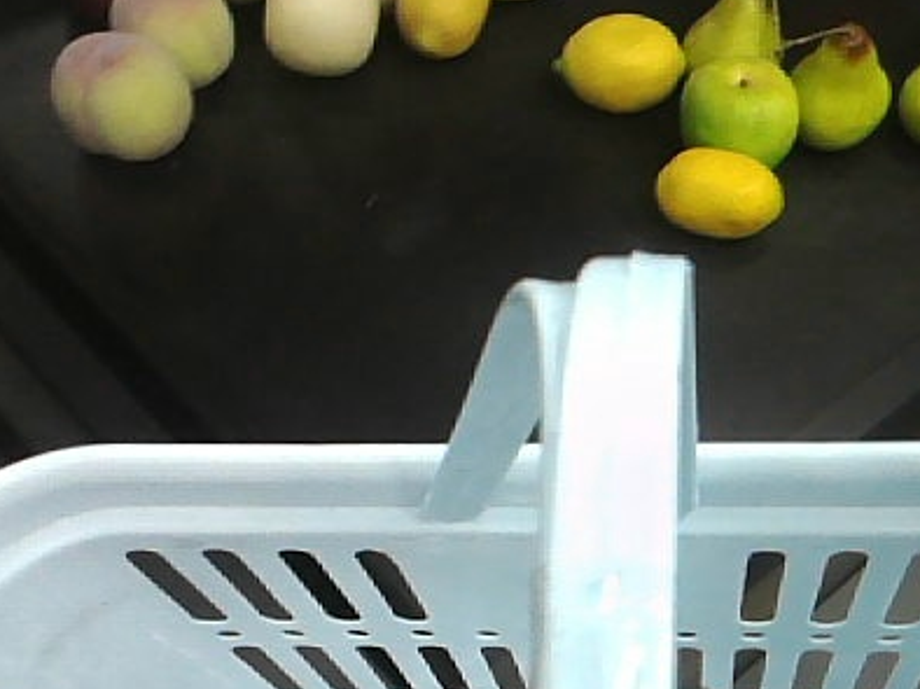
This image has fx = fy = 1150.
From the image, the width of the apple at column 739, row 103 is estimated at 7.7 cm.
